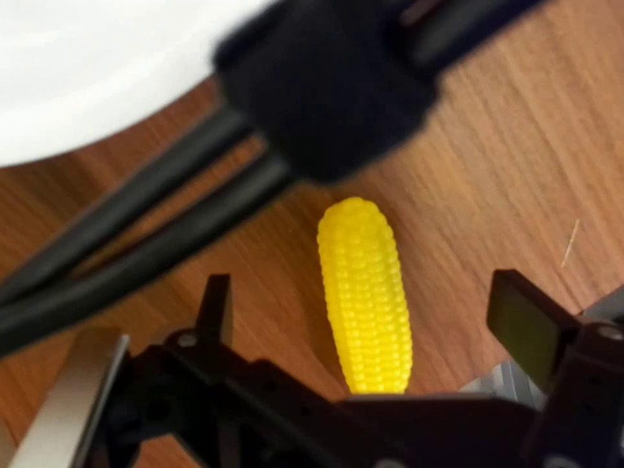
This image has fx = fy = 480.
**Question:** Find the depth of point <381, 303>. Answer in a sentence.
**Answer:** From where the picture was taken, point <381, 303> is about 17.4 cm away.

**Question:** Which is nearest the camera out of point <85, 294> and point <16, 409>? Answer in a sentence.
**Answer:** Of the two, point <85, 294> and point <16, 409>, the one nearest the camera is point <85, 294>.

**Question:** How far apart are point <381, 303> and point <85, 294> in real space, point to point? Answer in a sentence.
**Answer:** As the crow flies, point <381, 303> to point <85, 294> is 10.9 cm.

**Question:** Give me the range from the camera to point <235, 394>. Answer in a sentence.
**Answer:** The distance between the lens and point <235, 394> is 9.0 cm.

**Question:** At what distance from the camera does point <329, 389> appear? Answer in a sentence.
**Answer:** Point <329, 389> has a depth from the camera of 22.2 cm.

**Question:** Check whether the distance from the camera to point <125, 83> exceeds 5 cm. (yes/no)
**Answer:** Yes

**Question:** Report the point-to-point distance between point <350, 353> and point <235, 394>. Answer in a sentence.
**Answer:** The distance separating point <350, 353> and point <235, 394> is roughly 9.4 cm.

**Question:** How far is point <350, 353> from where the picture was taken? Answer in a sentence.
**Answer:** Point <350, 353> lies at roughly 17.8 cm from the camera.

